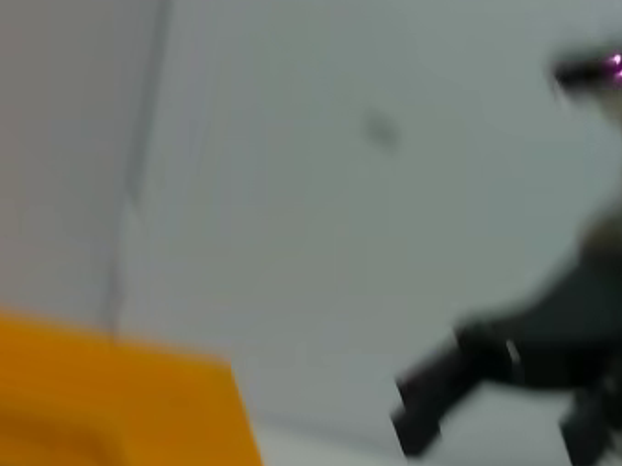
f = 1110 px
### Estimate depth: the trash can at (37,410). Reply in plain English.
From where the picture was taken, the trash can at (37,410) is about 47.6 cm away.

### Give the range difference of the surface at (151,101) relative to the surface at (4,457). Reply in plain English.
In this image, the surface at (151,101) is behind the surface at (4,457) by roughly 44.6 cm.

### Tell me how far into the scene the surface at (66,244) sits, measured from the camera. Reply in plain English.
The surface at (66,244) has a depth from the camera of 85.6 cm.

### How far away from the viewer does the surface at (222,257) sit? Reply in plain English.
The z-distance from the camera to the surface at (222,257) is 92.4 cm.

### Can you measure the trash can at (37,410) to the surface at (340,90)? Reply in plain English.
distance from the trash can at (37,410) to the surface at (340,90) is roughly 47.4 cm

